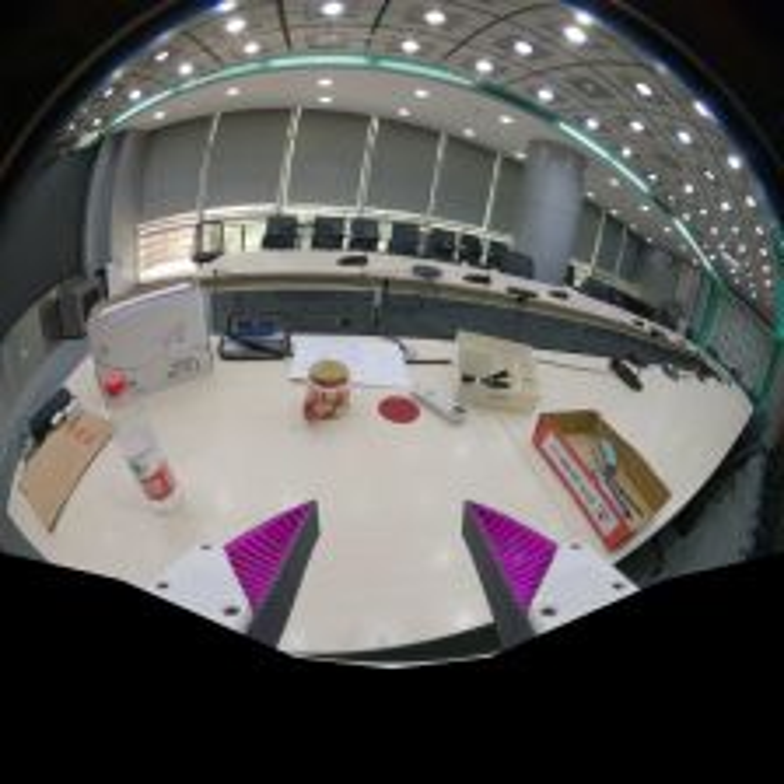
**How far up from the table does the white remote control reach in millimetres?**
26

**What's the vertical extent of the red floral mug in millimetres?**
95

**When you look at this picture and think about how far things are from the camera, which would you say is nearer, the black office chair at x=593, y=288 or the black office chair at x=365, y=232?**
black office chair at x=593, y=288

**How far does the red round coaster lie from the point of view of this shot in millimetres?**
660

